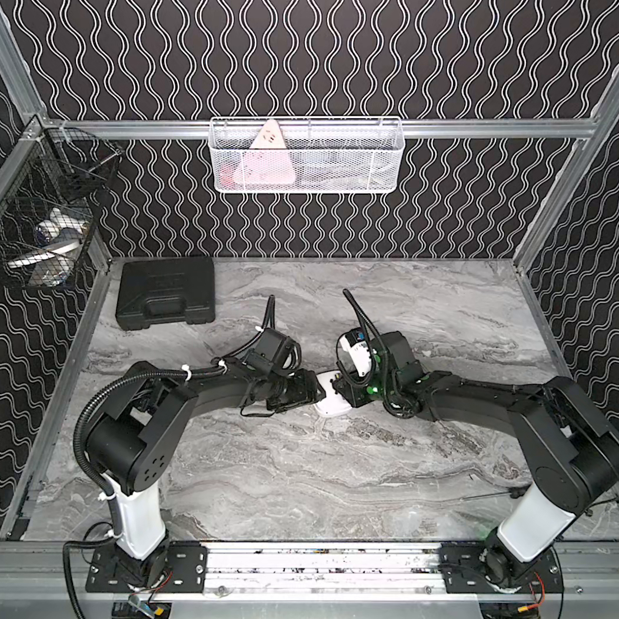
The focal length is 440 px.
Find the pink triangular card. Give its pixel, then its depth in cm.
(267, 162), 88.2 cm
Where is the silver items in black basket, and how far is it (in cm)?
(56, 238), 87.7 cm
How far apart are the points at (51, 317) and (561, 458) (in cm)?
101.9
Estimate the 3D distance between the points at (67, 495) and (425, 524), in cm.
67.8
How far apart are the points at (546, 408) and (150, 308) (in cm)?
84.6
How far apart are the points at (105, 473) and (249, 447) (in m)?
0.401
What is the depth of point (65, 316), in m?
1.083
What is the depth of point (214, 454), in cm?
88.7
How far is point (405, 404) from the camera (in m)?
0.714
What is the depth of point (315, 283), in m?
1.181
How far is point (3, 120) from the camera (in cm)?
85.7
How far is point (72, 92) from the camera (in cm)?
91.5
